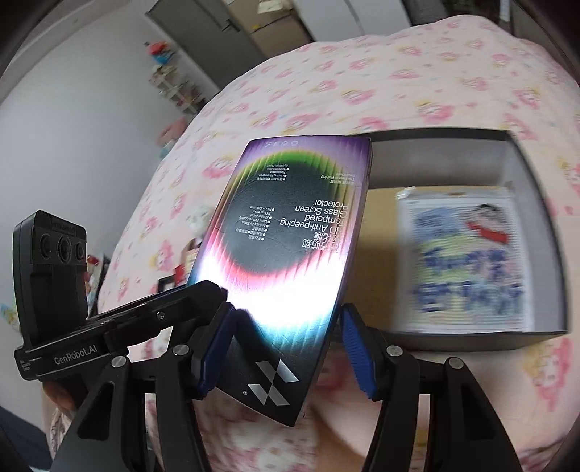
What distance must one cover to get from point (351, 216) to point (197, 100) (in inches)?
104.78

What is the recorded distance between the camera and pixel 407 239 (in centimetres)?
23.7

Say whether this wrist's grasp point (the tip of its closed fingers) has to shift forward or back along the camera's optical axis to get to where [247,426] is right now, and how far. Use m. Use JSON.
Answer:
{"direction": "forward", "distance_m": 0.043}

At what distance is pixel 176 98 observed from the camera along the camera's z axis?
1817mm

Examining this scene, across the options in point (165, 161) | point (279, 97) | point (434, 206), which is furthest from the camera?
point (165, 161)

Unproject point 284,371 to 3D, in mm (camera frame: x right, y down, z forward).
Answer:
(-1, 64, 103)

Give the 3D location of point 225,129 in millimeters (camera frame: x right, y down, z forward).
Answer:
(-205, -392, 643)

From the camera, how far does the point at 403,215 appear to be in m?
0.25

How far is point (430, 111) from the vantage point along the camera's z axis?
32.6cm

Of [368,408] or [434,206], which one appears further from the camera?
[434,206]

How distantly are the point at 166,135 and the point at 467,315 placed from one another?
237.3 centimetres

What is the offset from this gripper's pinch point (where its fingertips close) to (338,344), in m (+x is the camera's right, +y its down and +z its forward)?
(0.060, 0.079, 0.115)

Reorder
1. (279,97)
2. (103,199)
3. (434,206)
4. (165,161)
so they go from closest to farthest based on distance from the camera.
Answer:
(434,206) < (279,97) < (165,161) < (103,199)

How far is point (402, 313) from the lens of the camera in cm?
20.4

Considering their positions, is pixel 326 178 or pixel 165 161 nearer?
pixel 326 178

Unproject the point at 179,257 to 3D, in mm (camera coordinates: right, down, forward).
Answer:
(-255, 23, 486)

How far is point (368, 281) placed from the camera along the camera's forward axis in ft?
0.79

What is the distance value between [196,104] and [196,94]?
13.6cm

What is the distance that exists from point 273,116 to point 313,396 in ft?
2.26

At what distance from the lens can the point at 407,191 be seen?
26.8 cm

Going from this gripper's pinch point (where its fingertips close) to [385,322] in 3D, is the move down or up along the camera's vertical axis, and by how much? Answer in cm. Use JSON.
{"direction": "down", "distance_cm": 4.2}

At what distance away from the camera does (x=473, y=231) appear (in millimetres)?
191

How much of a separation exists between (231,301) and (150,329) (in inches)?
1.99

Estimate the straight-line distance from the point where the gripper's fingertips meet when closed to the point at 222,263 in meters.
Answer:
0.05

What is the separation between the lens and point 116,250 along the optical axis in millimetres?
763

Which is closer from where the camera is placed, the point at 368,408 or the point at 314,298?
the point at 314,298

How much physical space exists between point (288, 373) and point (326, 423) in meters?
0.19
